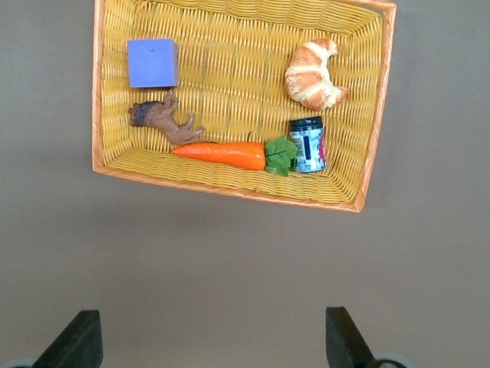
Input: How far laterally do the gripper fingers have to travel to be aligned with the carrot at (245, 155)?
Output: right 0.02 meters
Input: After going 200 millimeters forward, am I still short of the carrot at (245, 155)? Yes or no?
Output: yes
